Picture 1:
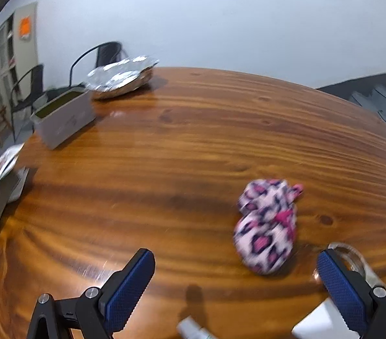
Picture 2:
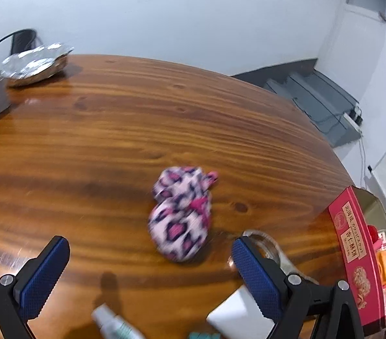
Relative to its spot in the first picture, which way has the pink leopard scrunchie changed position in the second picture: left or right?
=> Left.
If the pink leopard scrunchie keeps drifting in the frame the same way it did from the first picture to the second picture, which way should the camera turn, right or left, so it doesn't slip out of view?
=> Left.
